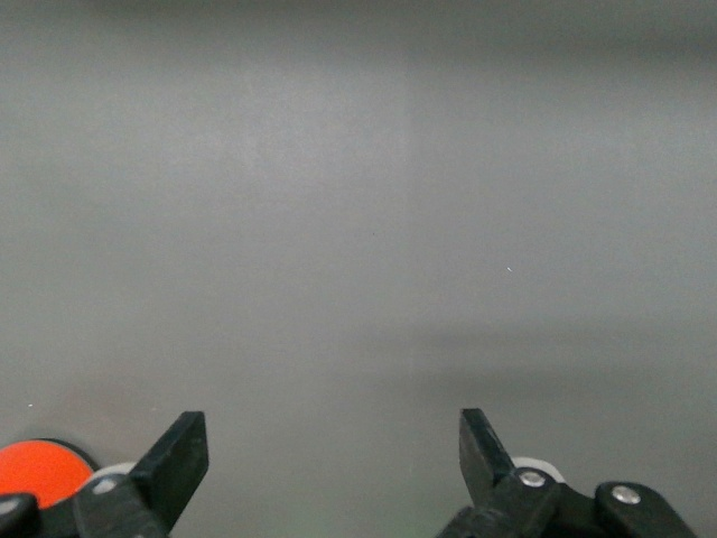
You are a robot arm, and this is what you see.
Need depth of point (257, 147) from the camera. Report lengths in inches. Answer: 22.8 inches
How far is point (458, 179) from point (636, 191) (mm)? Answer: 238 millimetres
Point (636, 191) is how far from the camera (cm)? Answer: 57.4 centimetres
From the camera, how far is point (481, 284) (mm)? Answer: 596 millimetres
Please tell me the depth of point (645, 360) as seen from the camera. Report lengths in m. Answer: 0.604 metres
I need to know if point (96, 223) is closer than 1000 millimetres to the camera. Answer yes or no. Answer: Yes
